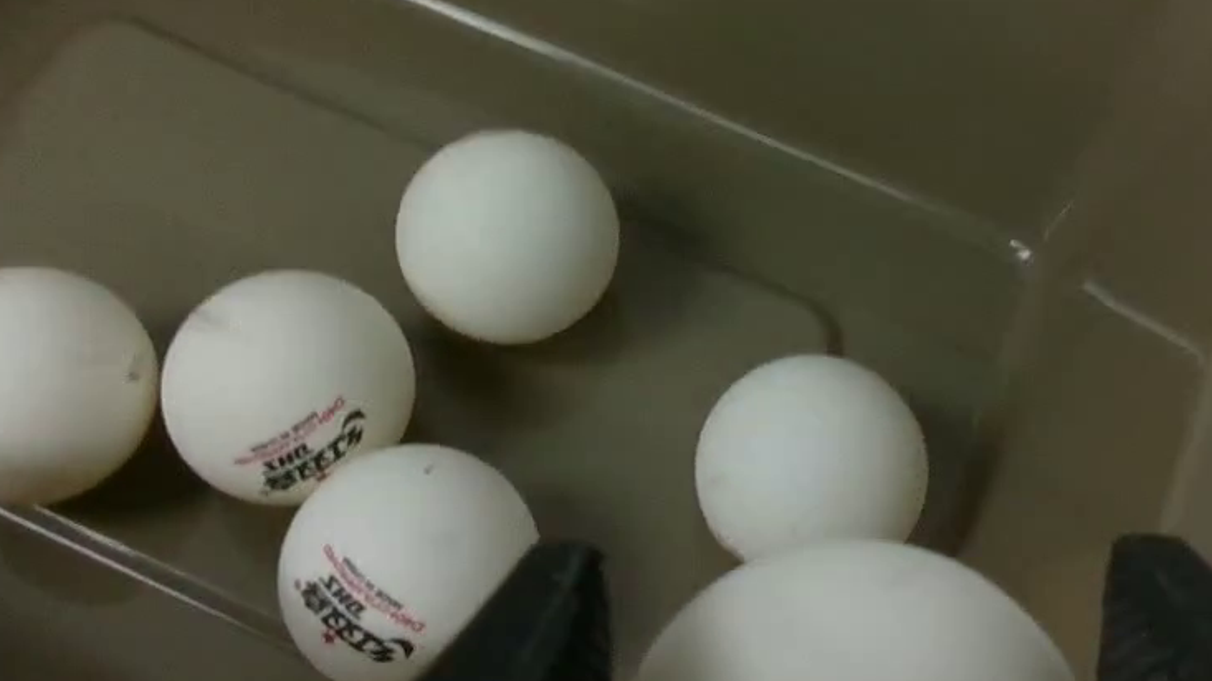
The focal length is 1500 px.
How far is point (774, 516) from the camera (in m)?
0.240
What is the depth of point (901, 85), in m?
0.290
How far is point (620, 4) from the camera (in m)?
0.304
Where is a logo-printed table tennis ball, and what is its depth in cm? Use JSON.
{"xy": [288, 382], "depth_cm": 23.4}
